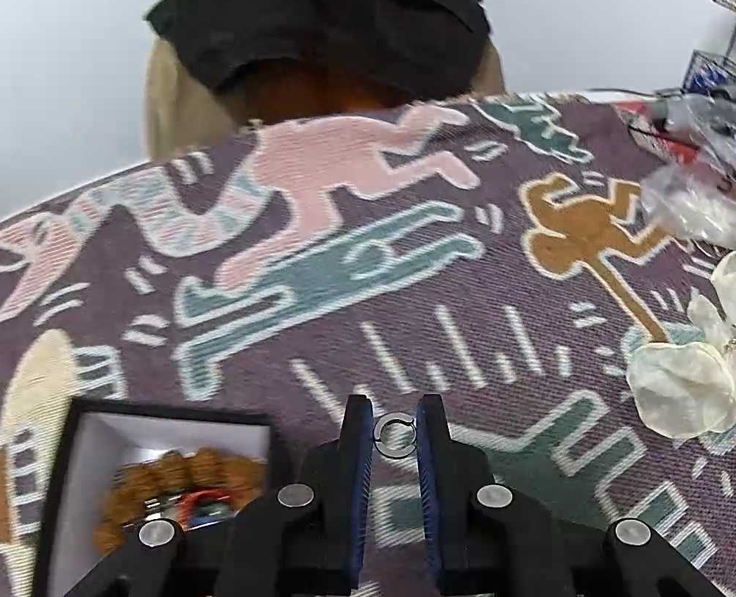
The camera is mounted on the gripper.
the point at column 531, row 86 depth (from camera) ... 110.5 centimeters.
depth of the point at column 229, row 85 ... 48.3 centimeters.
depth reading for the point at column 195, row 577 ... 6.6 centimeters.
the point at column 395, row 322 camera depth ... 28.0 centimeters.
